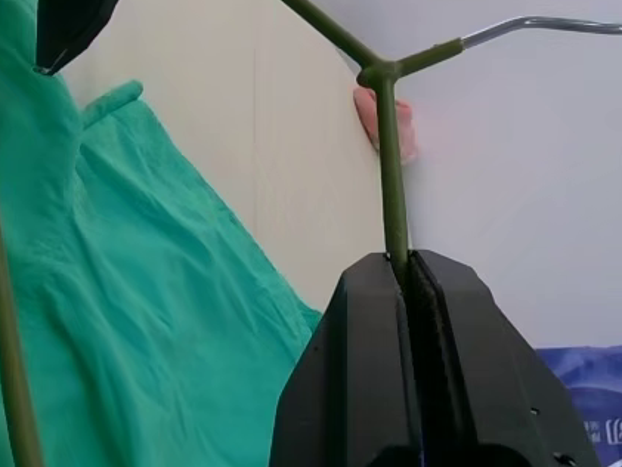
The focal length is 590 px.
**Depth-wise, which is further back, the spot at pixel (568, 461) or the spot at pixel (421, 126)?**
the spot at pixel (421, 126)

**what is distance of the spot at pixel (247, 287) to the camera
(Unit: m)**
0.399 m

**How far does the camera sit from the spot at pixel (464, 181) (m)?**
0.817 m

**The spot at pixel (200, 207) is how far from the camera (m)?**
0.387 m

